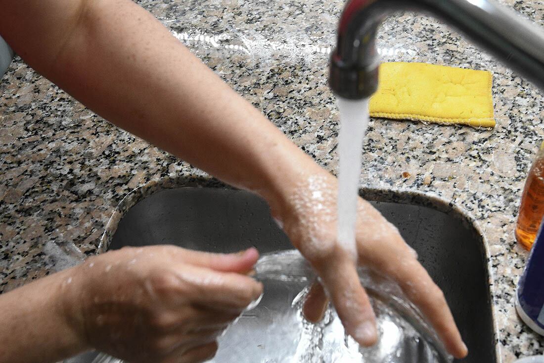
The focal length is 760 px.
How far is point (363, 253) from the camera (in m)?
0.577
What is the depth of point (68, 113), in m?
0.805
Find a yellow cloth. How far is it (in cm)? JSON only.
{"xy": [434, 95], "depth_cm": 77.3}
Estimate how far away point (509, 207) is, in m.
0.667
